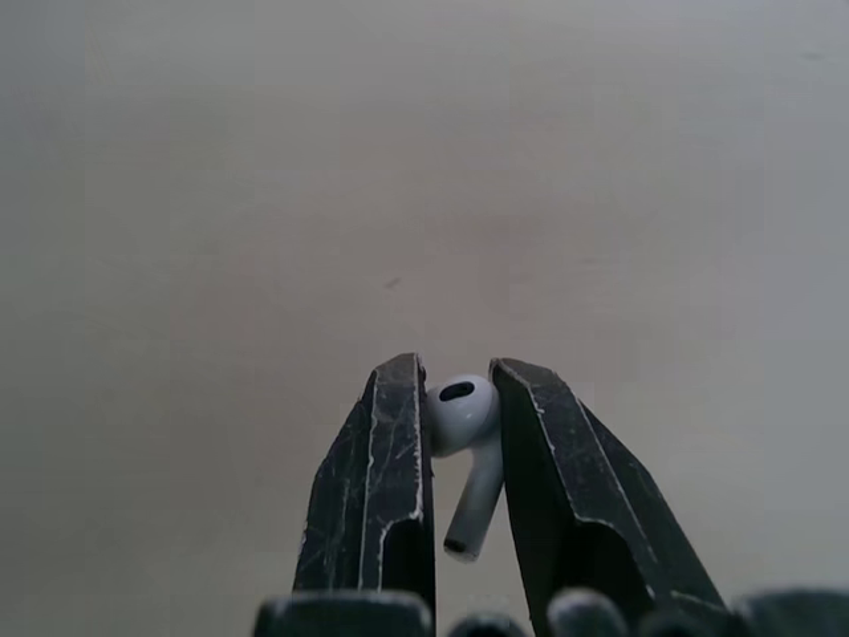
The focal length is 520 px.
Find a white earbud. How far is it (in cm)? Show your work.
Pixel: (464, 408)
Edges: (460, 376), (478, 552)
Apparent size = sqrt((478 - 460)**2 + (552 - 376)**2) = 177 px
Real size ~ 2.9 cm
Distance from the camera = focal length * real size / apparent size = 520 * 2.9 / 177 = 8.5 cm
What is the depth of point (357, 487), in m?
0.062
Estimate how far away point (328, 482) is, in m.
0.064
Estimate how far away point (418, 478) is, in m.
0.062
